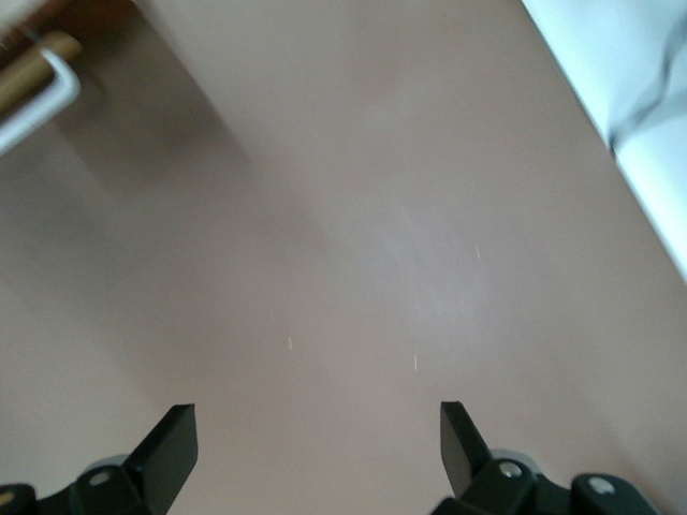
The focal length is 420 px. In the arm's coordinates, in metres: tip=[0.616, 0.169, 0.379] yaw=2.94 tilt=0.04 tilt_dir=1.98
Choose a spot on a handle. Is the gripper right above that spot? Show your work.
Handle: pixel (38, 102)
Going straight down, the gripper lands at: (328, 261)
Offset right in the image ~ -0.268 m
Offset up in the image ~ 0.174 m
Image right, in the arm's axes = (cos(yaw), sin(yaw)) = (cos(2.94), sin(2.94)) = (-0.980, 0.200)
Image up, in the arm's axes = (-sin(yaw), cos(yaw)) = (-0.200, -0.980)
Move = offset right * image right + offset up * image up = -0.268 * (-0.980, 0.200) + 0.174 * (-0.200, -0.980) = (0.228, -0.224) m
Goal = tip + move = (0.616, 0.169) + (0.228, -0.224) = (0.844, -0.055) m
Distance to move = sqrt(0.228**2 + (-0.224)**2) = 0.320 m
Lined up (within 0.02 m)? 0.320 >= 0.02, so no
